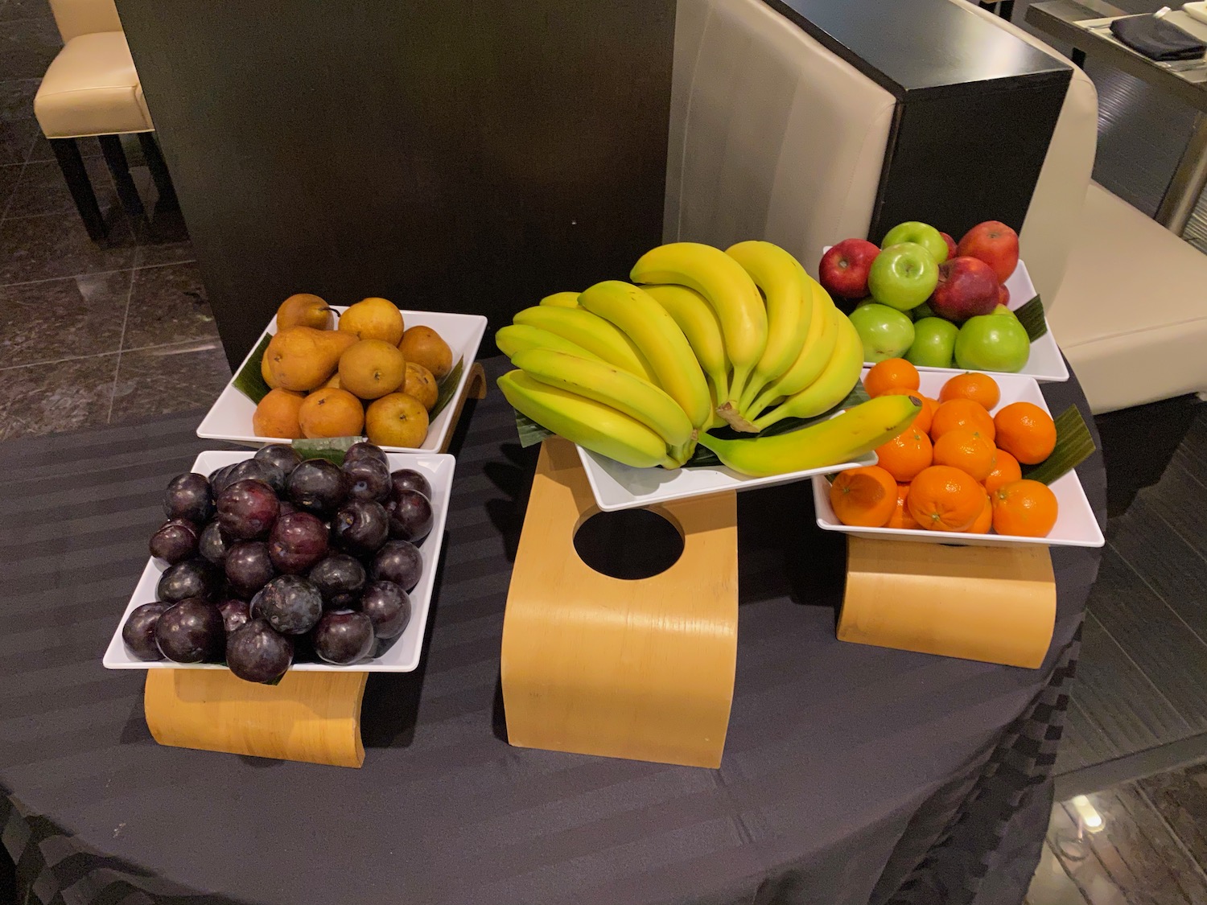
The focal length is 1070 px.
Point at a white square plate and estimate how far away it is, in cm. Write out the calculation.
Pixel: (418, 596)
Opposite edges: (109, 642), (442, 543)
Span in pixels = √((442 - 109)² + (642 - 543)²) = 347 px
Real span ≈ 31.2 cm
Distance = focal length · real span / span in pixels = 1070 · 31.2 / 347 = 96.2 cm
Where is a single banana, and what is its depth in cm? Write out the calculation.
Pixel: (820, 439)
Opposite edges: (723, 463), (921, 408)
Span in pixels = √((921 - 723)² + (463 - 408)²) = 205 px
Real span ≈ 18.0 cm
Distance = focal length · real span / span in pixels = 1070 · 18.0 / 205 = 94.0 cm
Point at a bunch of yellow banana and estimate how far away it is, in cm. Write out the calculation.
Pixel: (698, 364)
Opposite edges: (499, 347), (915, 405)
Span in pixels = √((915 - 499)² + (405 - 347)²) = 420 px
Real span ≈ 39.3 cm
Distance = focal length · real span / span in pixels = 1070 · 39.3 / 420 = 100.1 cm
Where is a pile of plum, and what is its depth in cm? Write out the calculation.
Pixel: (284, 564)
Opposite edges: (122, 627), (431, 511)
Span in pixels = √((431 - 122)² + (627 - 511)²) = 330 px
Real span ≈ 28.2 cm
Distance = focal length · real span / span in pixels = 1070 · 28.2 / 330 = 91.4 cm
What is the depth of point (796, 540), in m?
1.142
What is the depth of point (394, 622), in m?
0.920
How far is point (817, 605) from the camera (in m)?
1.083
